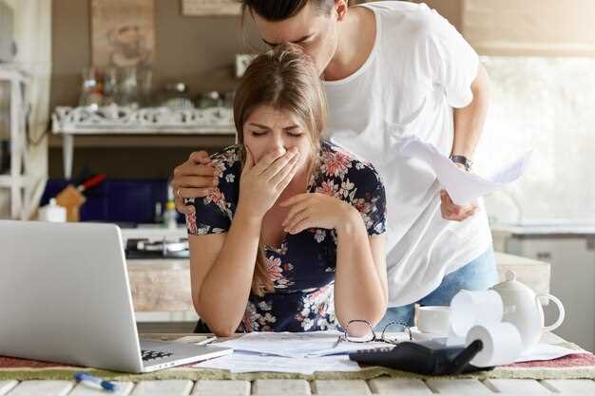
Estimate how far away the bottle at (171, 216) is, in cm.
442.2
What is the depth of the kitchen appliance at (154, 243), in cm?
357.0
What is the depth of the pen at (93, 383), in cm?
115.7
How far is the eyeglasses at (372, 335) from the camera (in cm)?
150.5
